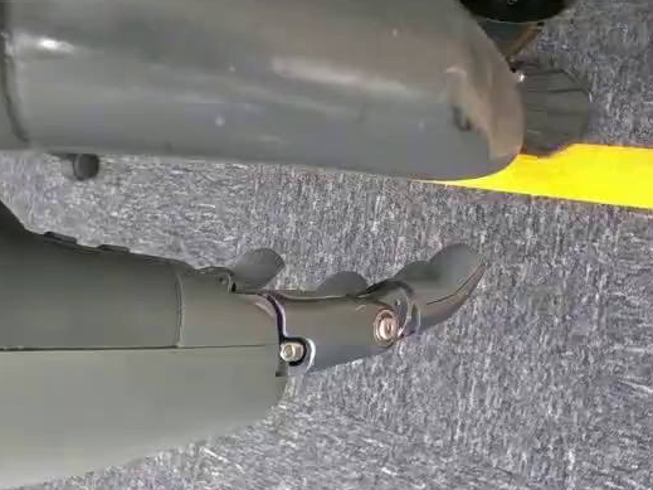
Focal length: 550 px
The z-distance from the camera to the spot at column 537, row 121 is 22.6 in.
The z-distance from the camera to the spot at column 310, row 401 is 28.6 in.
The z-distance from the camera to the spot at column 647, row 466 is 20.9 in.
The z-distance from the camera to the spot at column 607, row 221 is 21.9 in.
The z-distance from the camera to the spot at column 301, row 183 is 29.7 in.
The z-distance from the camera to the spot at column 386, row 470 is 26.3 in.
